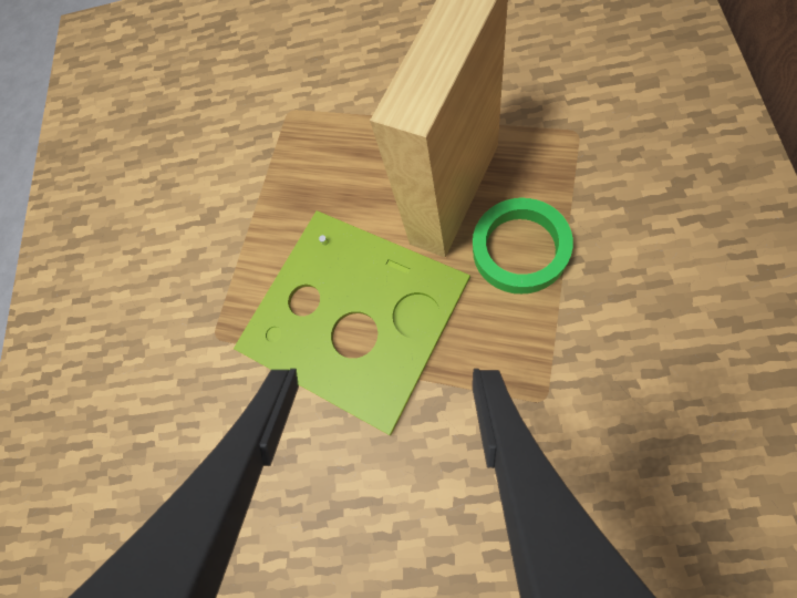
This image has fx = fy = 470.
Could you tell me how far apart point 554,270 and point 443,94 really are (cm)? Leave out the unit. 23
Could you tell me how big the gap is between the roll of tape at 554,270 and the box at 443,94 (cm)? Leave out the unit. 2
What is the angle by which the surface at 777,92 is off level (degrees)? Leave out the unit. 90
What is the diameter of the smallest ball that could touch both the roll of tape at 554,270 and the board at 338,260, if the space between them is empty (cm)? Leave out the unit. 1
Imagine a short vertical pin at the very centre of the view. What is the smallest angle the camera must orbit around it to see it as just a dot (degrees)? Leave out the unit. 20
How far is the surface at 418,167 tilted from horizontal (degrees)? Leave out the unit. 90
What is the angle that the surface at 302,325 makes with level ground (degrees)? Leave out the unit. 0
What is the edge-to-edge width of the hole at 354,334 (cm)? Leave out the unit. 5
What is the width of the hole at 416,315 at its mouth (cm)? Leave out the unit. 5
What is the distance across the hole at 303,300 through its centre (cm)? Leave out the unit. 4
